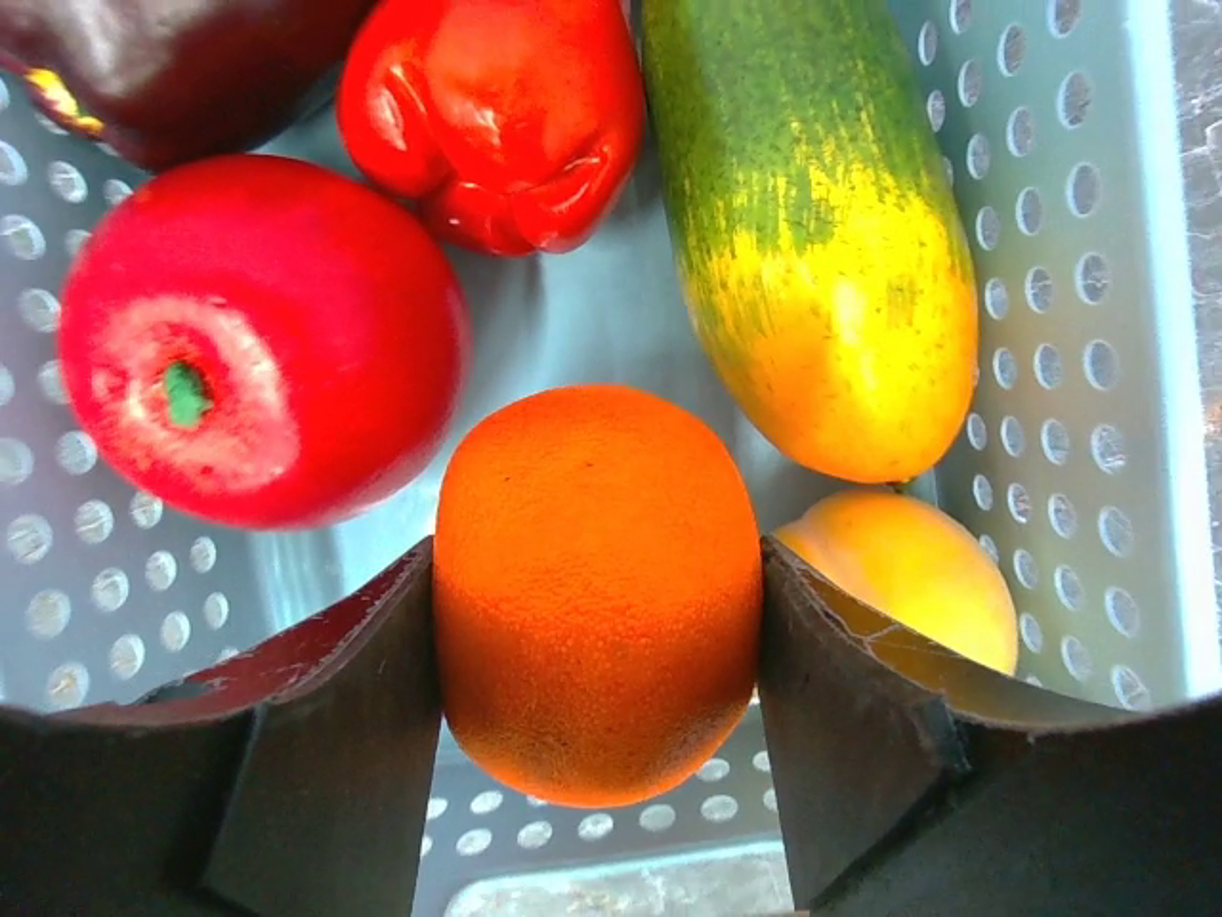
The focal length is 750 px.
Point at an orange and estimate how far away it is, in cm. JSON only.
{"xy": [600, 581], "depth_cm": 11.0}
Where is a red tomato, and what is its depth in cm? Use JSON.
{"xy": [264, 335], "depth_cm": 13.0}
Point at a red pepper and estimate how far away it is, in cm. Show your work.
Location: (493, 113)
Endpoints: (340, 127), (642, 127)
Size in the image = 642 - 340 = 302 px
Real size: about 6.1 cm
Distance = focal length * real size / size in the image = 750 * 6.1 / 302 = 15.1 cm
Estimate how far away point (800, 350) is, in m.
0.14
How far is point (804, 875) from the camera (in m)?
0.11
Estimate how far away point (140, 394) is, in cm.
13.2
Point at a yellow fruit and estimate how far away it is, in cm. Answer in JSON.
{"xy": [884, 545], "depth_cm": 15.4}
